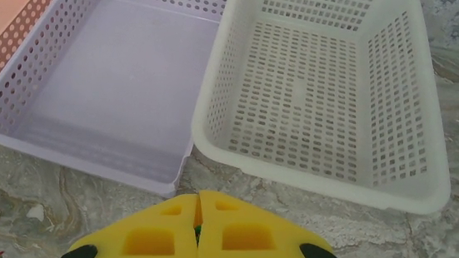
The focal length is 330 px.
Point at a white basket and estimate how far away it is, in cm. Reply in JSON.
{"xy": [319, 101], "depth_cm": 48.3}
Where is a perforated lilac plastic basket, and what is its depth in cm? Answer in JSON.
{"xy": [95, 95], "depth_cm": 47.9}
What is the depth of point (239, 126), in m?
0.46
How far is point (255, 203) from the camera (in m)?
0.40
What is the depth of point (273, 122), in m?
0.46
